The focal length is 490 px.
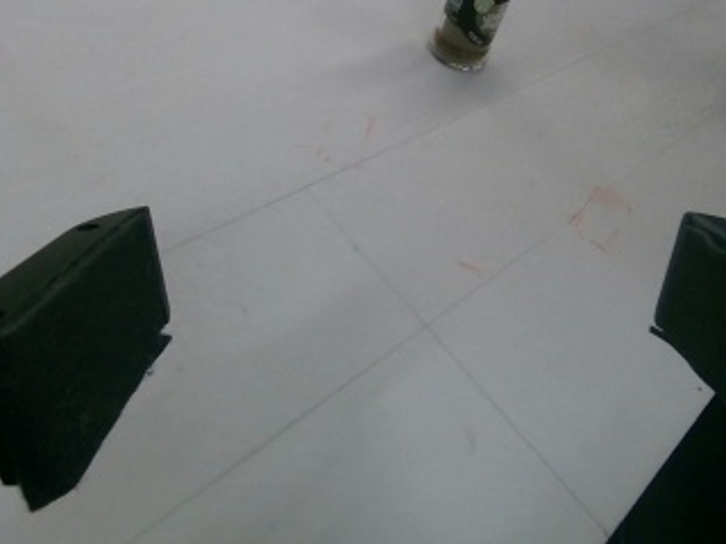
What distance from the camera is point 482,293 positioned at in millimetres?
231

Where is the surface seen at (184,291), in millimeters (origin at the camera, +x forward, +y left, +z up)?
(204, 73, -8)

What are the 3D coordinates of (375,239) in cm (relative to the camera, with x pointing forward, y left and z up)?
(23.6, -0.6, 1.6)

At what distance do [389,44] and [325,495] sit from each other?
0.909ft

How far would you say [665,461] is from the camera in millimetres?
203

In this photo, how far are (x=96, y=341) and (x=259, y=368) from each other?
0.126 meters

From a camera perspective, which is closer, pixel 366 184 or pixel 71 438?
pixel 71 438

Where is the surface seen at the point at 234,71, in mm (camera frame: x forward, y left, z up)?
(281, 73, 115)

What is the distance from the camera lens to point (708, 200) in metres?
0.302

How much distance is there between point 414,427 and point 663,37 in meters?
0.412

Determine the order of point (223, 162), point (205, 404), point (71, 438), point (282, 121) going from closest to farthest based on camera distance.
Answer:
point (71, 438) < point (205, 404) < point (223, 162) < point (282, 121)

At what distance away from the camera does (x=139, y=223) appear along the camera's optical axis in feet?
0.261

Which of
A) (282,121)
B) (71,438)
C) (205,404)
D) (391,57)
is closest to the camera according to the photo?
(71,438)

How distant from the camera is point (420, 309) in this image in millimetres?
220

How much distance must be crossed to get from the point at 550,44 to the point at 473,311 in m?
0.252

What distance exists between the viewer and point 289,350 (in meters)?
0.198

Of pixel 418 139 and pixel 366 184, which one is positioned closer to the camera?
pixel 366 184

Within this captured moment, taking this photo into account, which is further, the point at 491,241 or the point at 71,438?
the point at 491,241

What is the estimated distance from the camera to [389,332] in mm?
211

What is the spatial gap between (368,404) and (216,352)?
62 millimetres

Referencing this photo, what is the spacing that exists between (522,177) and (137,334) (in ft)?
0.807

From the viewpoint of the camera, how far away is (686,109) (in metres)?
0.351

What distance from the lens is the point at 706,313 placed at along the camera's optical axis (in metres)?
0.073
